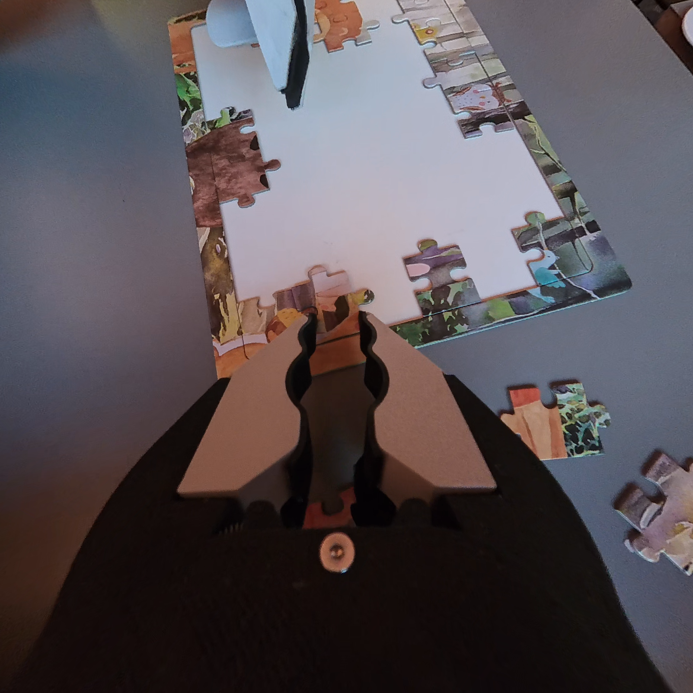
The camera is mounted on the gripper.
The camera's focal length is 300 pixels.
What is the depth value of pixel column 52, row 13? 238 millimetres.
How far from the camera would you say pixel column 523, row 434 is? 138 millimetres.
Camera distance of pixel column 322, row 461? 139 millimetres.
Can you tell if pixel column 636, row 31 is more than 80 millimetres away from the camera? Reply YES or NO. YES.
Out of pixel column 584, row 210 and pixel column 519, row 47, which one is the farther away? Pixel column 519, row 47.
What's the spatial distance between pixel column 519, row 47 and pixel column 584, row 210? 132 millimetres.
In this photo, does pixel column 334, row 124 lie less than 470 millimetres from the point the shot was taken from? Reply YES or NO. YES.
